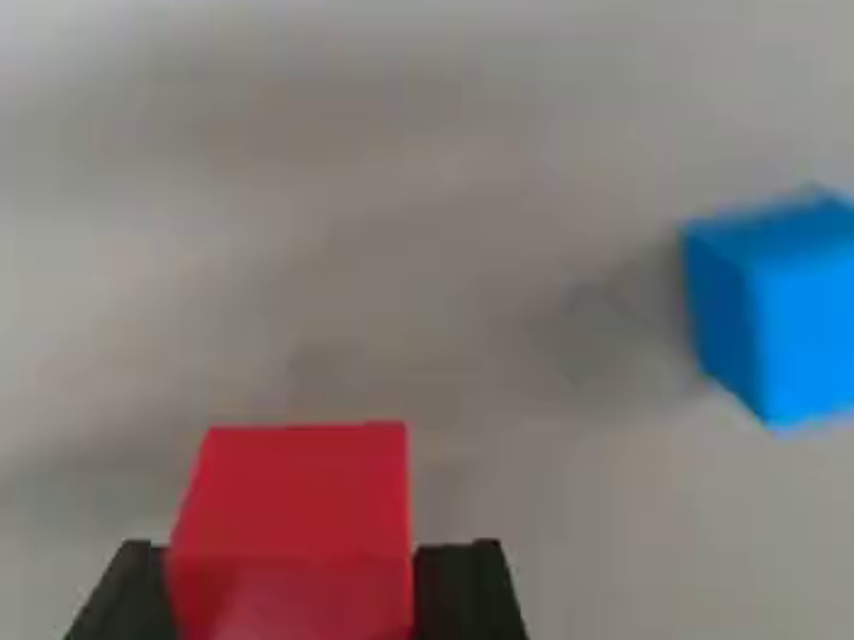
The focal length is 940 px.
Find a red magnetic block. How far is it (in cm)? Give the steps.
Position in the image: (295, 565)
Opposite edges: (169, 580), (409, 576)
Apparent span = √((409 - 169)² + (580 - 576)²) = 240 px
Physical span ≈ 3.1 cm
Distance = focal length · physical span / apparent span = 940 · 3.1 / 240 = 12.1 cm
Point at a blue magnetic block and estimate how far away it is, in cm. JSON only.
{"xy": [806, 305], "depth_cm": 18.1}
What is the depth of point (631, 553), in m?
0.24
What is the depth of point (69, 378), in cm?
20.6
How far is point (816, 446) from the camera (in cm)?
23.2
